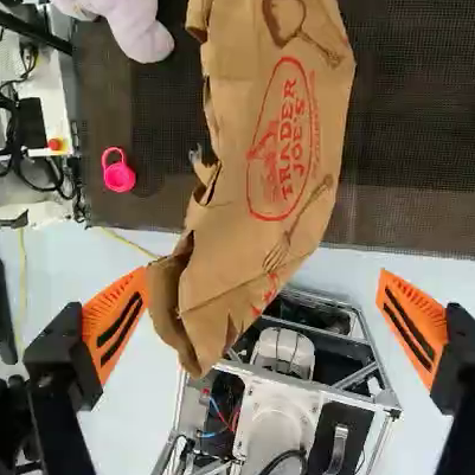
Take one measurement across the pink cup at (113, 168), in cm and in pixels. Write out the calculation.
True size ≈ 8.6 cm
Opposite edges: (105, 150), (125, 191)
Size in pixels = √((125 − 105)² + (191 − 150)²) = 46 px
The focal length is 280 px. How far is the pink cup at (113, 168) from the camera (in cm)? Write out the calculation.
Distance from the camera = focal length × true size / size in pixels = 280 × 8.6 / 46 = 52.3 cm
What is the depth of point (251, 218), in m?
0.314
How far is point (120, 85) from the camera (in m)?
0.521
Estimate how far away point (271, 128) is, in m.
0.305
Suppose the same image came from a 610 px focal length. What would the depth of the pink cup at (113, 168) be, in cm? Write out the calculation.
Distance from the camera = focal length × true size / size in pixels = 610 × 8.6 / 46 = 114.0 cm
